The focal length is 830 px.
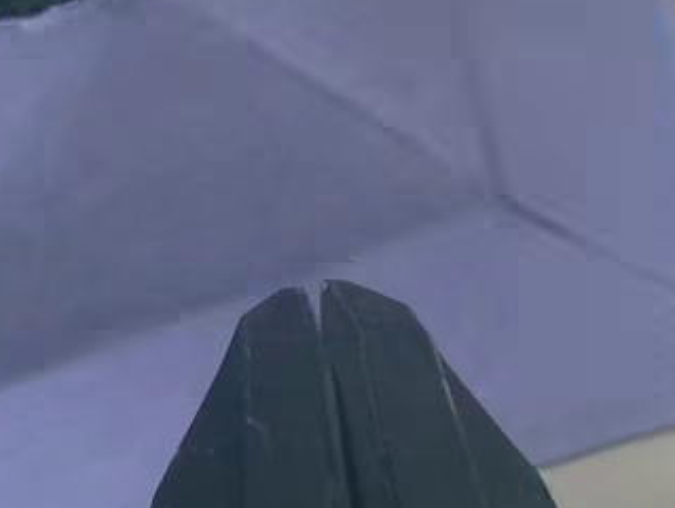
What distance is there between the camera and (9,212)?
0.10m

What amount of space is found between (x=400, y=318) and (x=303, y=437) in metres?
0.02

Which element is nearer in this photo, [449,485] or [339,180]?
[449,485]

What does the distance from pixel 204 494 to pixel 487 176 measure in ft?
0.23

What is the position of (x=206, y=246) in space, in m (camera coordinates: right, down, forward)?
(-0.018, -0.001, 0.109)

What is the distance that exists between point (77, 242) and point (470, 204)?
0.179ft

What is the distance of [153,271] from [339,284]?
0.03 m

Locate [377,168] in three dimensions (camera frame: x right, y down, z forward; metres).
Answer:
(0.005, -0.012, 0.114)

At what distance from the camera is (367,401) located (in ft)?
0.23

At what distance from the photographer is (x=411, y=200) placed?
0.381ft

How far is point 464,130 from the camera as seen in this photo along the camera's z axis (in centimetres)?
11.8

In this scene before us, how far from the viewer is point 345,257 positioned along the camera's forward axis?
0.370 feet

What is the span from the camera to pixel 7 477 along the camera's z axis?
100 mm

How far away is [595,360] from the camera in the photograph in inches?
4.28

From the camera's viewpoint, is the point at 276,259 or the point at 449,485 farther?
the point at 276,259

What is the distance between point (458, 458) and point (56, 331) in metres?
0.06

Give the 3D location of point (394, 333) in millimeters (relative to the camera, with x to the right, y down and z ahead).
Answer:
(5, 7, 79)

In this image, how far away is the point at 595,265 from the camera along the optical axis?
0.379 ft

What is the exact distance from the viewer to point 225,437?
68 mm

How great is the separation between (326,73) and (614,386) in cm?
5.4
